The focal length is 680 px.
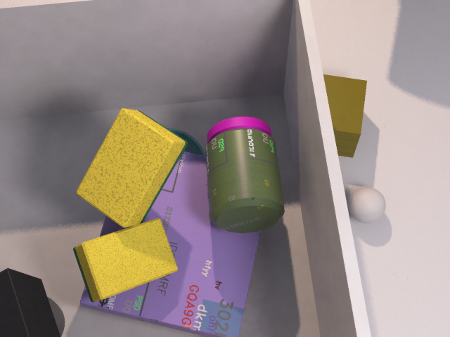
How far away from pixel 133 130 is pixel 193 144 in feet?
0.553

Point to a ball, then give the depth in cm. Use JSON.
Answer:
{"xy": [367, 205], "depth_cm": 77.7}

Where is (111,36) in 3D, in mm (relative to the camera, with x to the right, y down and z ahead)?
(-123, -144, 741)

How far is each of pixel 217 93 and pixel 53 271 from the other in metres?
0.297

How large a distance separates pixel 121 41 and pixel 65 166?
0.616 feet

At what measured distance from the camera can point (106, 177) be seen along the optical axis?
68.4cm

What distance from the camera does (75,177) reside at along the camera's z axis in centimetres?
84.2

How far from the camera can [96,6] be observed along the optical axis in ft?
2.278

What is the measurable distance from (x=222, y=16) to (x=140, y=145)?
0.171 metres

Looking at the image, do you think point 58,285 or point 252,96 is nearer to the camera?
point 58,285

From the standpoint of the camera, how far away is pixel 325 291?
0.685 meters

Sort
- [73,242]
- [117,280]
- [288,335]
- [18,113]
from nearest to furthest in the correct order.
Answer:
[117,280]
[288,335]
[73,242]
[18,113]

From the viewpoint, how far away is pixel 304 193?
30.52 inches

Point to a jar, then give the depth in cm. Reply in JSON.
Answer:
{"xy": [243, 175], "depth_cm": 69.2}

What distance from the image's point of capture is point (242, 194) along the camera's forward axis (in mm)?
682

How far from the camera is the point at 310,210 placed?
737 mm

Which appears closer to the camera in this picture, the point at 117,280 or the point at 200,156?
the point at 117,280

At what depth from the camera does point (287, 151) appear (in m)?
0.850

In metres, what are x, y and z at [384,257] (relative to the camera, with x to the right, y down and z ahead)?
(0.185, 0.103, 0.793)
